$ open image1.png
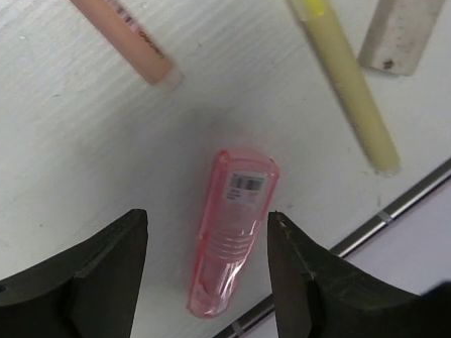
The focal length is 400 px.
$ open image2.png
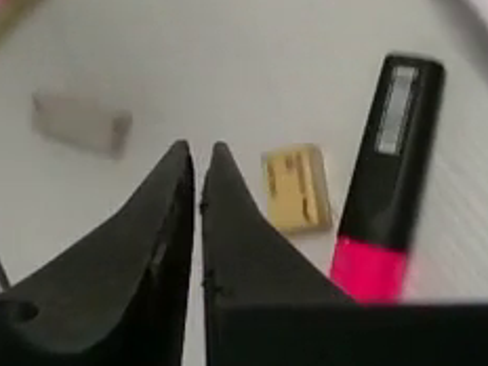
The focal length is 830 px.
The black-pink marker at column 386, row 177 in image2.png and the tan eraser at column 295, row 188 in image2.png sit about 0.040 meters from each other.
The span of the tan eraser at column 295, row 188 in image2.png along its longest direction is 0.036 meters.
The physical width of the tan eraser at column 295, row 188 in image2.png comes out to 0.024 meters.
